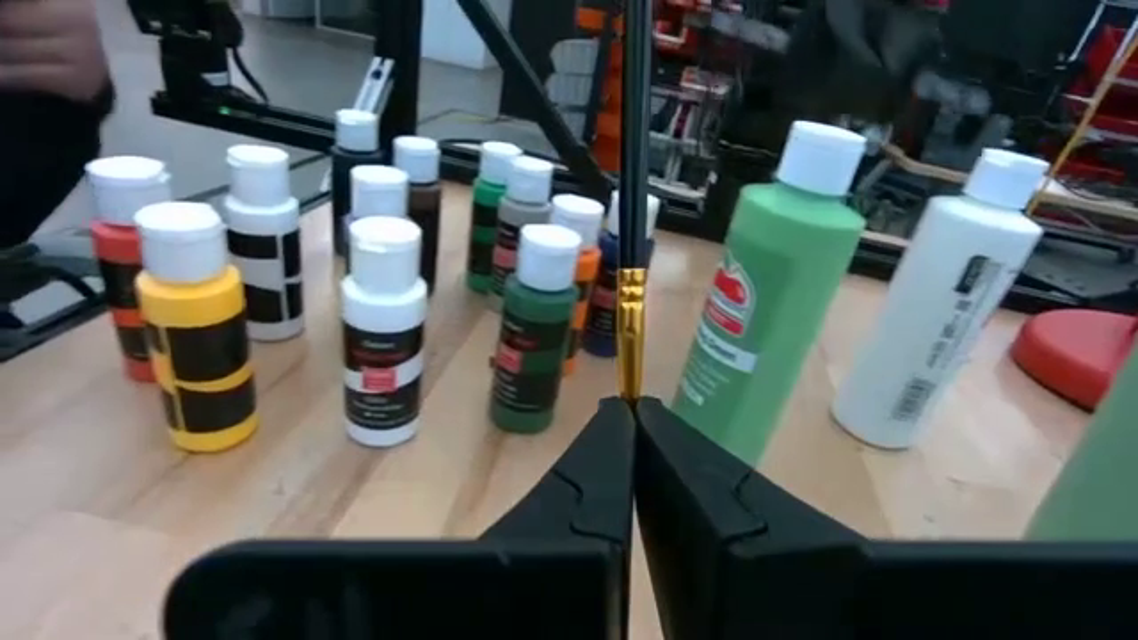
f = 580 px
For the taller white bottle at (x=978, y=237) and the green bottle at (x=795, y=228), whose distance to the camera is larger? The taller white bottle
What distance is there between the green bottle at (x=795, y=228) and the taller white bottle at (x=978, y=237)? 11.7 cm
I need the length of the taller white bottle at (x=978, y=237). 16.1 cm
